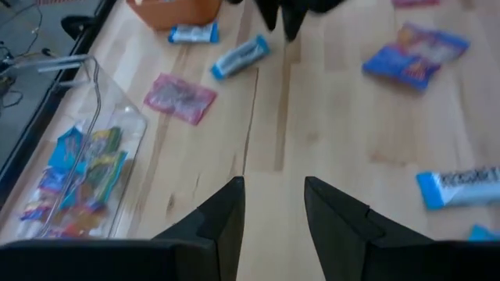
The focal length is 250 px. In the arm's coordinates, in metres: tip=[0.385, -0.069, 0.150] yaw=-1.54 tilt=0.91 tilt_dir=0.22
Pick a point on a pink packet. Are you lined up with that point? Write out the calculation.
Pink packet: at (177, 97)
Going straight down, the gripper lands at: (301, 244)
Error right in the picture ≈ -0.158 m
Error up in the picture ≈ 0.205 m
Picture right, in the arm's axes = (cos(yaw), sin(yaw)) = (cos(-1.54), sin(-1.54)) = (0.031, -1.000)
Picture up, in the arm's axes = (-sin(yaw), cos(yaw)) = (1.000, 0.031)
Move = error right * picture right + error up * picture up = -0.158 * (0.031, -1.000) + 0.205 * (1.000, 0.031) = (0.200, 0.164) m
New position = tip + move = (0.385, -0.069) + (0.200, 0.164) = (0.585, 0.095) m
Length of the move = sqrt(0.200^2 + 0.164^2) = 0.259 m
Lined up (within 0.02 m)? 0.259 >= 0.02, so no
